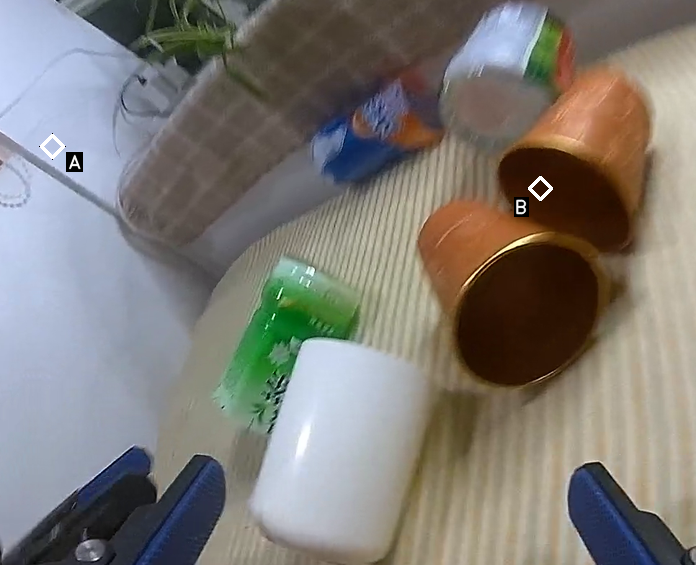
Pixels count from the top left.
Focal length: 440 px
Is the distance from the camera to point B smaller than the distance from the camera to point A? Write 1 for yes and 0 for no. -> 1
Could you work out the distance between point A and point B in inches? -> Around 26.7 inches
